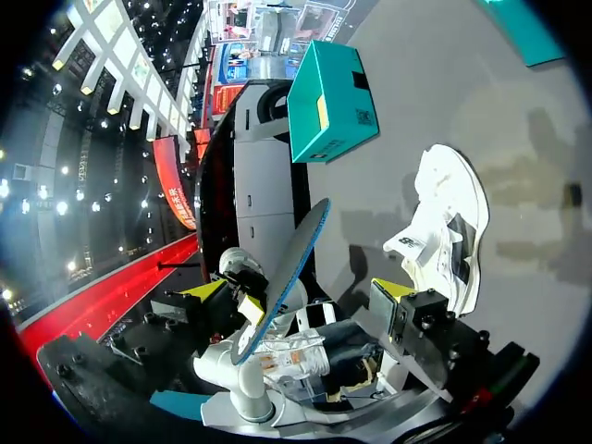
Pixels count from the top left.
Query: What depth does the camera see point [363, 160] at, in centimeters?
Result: 51.8 centimeters, roughly.
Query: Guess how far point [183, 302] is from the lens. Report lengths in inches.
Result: Roughly 2.6 inches.
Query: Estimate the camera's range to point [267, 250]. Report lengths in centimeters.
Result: About 265.3 centimeters from the camera.
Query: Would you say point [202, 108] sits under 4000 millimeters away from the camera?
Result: No.
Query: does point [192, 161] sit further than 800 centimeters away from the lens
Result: No.
